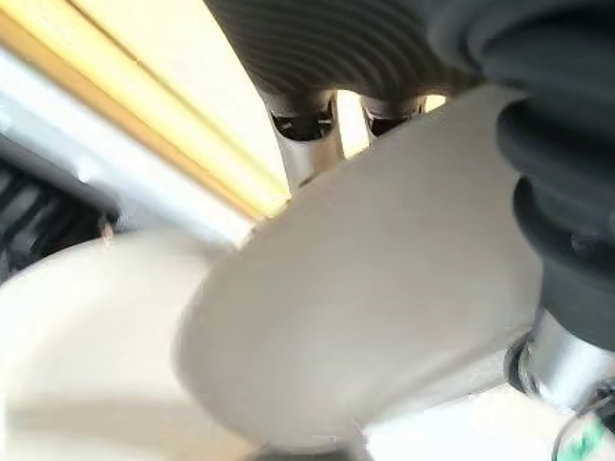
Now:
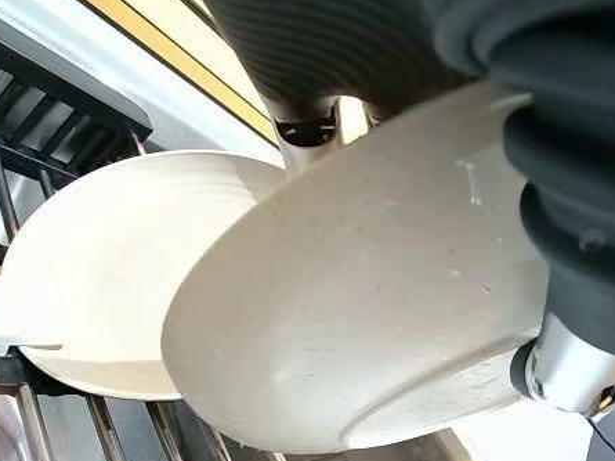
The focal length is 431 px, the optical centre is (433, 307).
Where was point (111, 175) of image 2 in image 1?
[65, 262]
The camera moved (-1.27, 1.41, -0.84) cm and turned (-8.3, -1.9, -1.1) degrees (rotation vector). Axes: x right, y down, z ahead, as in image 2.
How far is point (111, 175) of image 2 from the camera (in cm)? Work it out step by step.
In image 1: (65, 262)
Lens distortion: small
Corrected for the turn = (65, 262) rotated by (8.3, 1.9, 1.1) degrees = (81, 193)
Shift in x = 81 − 111 = -30 px
Pixels from centre = 81 − 433 = -352 px
Depth = (focal length × move right − pixels from centre × move ahead) ÷ shift = (431 × (-1.27) − (-352) × (-0.84)) ÷ (-30) = (-547.37 − 295.68) ÷ (-30) = -843.05 ÷ (-30) = 28.1 cm
